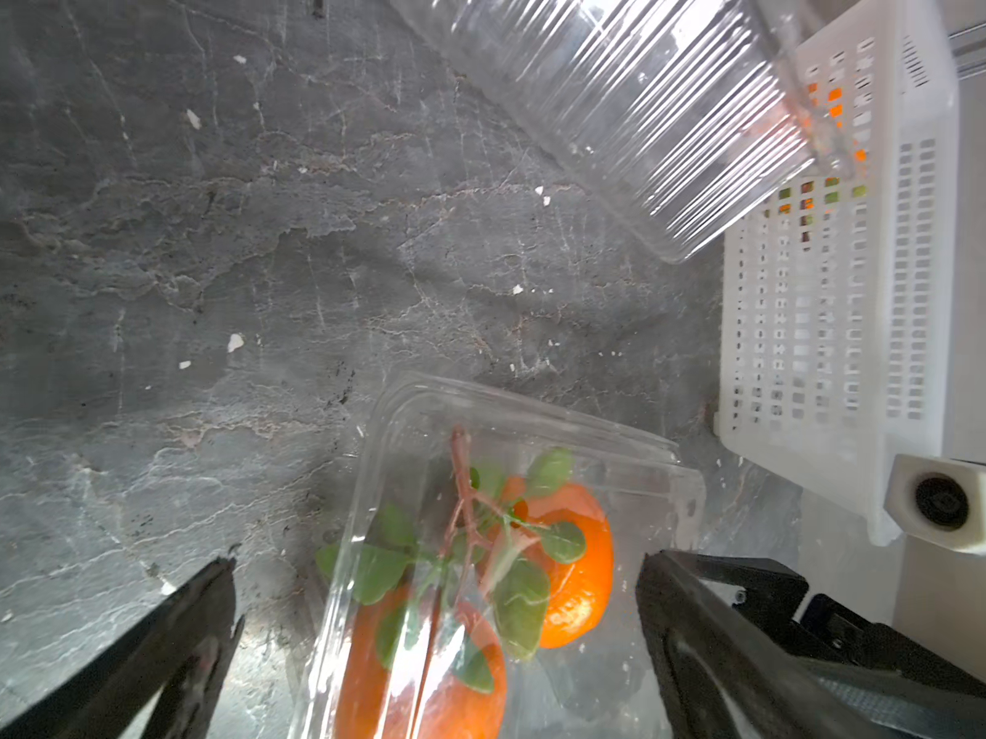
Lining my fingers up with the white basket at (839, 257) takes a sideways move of 258 millimetres to the right.
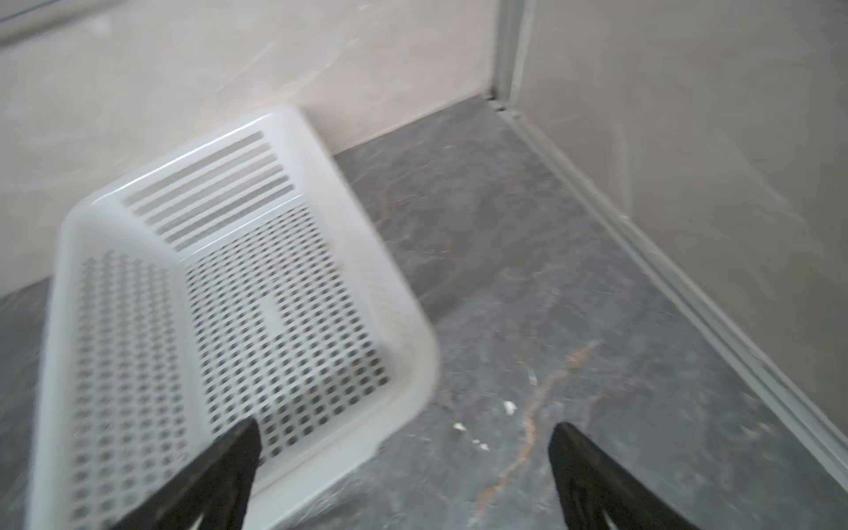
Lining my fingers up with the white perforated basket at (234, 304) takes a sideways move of 207 millimetres to the left.
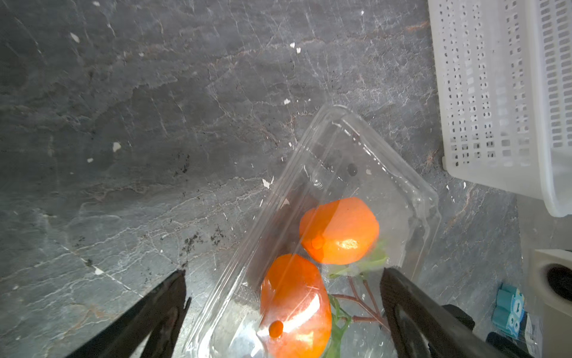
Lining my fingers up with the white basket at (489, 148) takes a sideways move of 233 millimetres to the right.
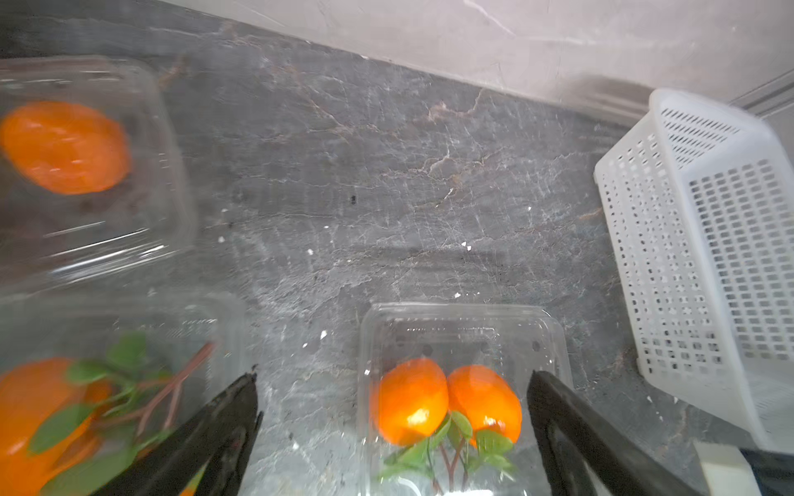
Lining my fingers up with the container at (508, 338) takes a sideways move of 120 millimetres to the right.
